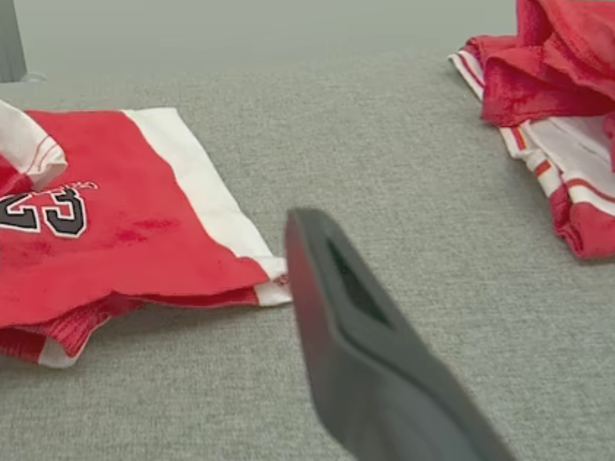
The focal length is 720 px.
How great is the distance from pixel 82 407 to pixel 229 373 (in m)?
0.050

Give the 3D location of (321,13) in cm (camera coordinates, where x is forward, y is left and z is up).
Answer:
(78.5, -1.5, 23.0)

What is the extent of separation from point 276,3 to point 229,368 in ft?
1.947

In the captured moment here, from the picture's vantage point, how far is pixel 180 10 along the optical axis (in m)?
0.752

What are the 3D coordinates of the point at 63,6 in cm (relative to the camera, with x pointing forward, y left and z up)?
(72.4, 25.3, 23.9)

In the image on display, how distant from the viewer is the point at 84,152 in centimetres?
30.3

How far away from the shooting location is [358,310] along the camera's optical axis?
92mm

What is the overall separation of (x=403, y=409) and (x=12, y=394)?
187 millimetres

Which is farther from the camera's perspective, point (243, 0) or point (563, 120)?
point (243, 0)

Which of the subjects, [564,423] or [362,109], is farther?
[362,109]

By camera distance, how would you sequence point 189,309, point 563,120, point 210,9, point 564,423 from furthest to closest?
point 210,9 > point 563,120 > point 189,309 > point 564,423

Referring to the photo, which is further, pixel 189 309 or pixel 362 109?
pixel 362 109

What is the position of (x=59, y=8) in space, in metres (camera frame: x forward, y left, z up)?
(0.723, 0.258, 0.237)

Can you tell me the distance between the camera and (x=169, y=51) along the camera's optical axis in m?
0.777

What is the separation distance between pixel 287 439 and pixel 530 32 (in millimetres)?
269

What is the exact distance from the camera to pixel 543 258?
0.307 meters

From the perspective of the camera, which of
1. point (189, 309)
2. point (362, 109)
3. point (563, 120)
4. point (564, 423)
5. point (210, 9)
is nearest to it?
point (564, 423)

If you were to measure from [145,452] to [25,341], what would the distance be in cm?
5.8

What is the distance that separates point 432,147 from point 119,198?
0.540ft

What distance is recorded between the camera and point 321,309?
9.3 centimetres

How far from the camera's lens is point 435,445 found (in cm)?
7.8

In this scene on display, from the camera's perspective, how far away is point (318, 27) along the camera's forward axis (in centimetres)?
79.3

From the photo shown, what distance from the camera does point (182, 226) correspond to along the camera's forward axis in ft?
0.928
